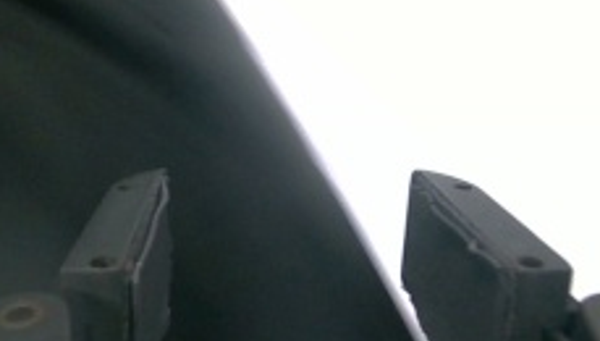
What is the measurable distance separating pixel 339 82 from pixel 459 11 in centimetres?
5.4

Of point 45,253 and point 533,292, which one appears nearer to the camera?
point 533,292

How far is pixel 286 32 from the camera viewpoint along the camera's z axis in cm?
19.7

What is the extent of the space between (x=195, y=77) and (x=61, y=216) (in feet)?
0.192

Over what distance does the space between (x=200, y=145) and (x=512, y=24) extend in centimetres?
11.5

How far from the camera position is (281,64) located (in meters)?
0.189

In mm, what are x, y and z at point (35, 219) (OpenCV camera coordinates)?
(-76, 14, 156)

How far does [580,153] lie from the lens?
0.176 metres

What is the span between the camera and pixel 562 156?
17.5 cm

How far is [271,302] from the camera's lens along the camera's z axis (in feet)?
0.460

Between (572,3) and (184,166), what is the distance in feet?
0.479

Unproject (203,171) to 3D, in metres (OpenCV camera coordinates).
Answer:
(-0.029, 0.000, 0.166)

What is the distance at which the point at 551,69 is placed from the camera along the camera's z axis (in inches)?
7.60

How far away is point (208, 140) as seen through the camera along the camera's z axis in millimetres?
170

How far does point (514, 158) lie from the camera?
0.175 m

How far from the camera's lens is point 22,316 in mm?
65

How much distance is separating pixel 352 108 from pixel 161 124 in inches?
2.36

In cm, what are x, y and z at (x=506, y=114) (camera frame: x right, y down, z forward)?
(6.3, -1.7, 18.3)

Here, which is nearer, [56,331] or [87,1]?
[56,331]

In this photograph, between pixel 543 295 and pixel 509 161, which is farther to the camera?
pixel 509 161

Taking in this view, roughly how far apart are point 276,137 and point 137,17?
0.063m
